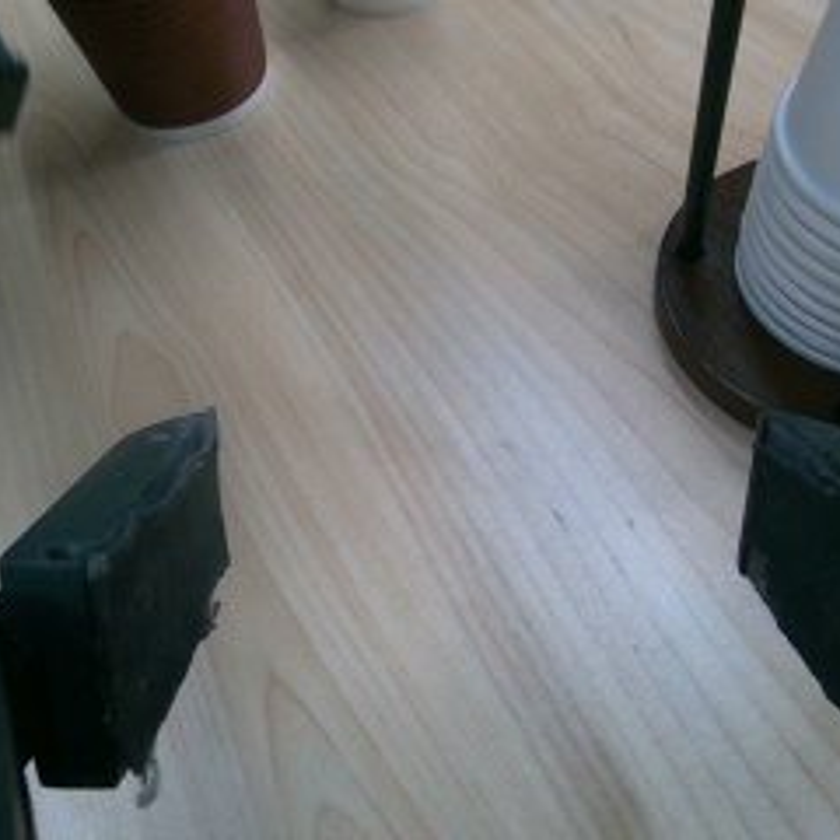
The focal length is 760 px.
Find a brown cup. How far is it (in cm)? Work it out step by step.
Position in the image: (173, 50)
Edges: (92, 64), (264, 64)
Size in the image = 264 - 92 = 172 px
Real size ≈ 6.4 cm
Depth = focal length · real size / size in the image = 760 · 6.4 / 172 = 28.3 cm
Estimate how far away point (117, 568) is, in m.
0.068
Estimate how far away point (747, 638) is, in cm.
17.0
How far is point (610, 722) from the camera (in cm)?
16.4
